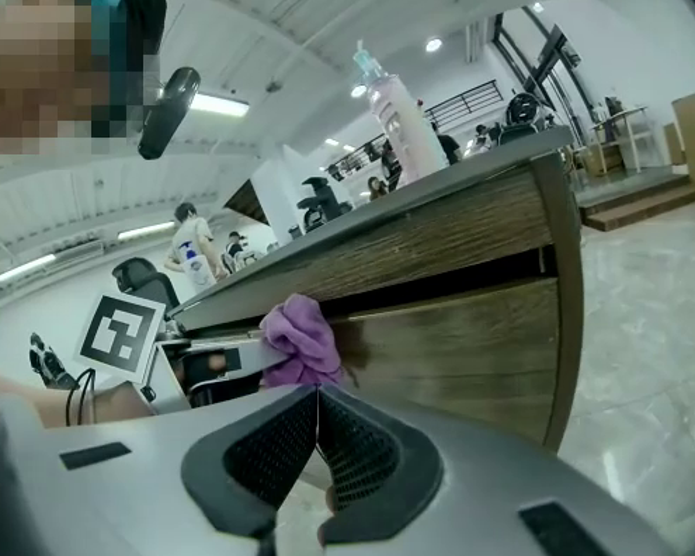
<question>Find the distance between the spot at 294,145 and the camera.</question>
<answer>Roughly 3.5 metres.</answer>
<question>Find the distance between the spot at 294,166 and the spot at 494,416.</question>
<answer>Somewhere around 3.9 metres.</answer>
<question>I want to know how far the spot at 301,319 is from the spot at 268,104.</question>
<answer>I get 3.3 metres.</answer>
<question>Between the spot at 136,301 and the spot at 494,416, which is nearer the lens?</question>
<answer>The spot at 136,301 is nearer the lens.</answer>
<question>Camera distance of the spot at 268,104?</question>
<answer>Around 2.3 metres.</answer>
<question>Camera distance of the spot at 301,319?</question>
<answer>0.2 metres or so.</answer>
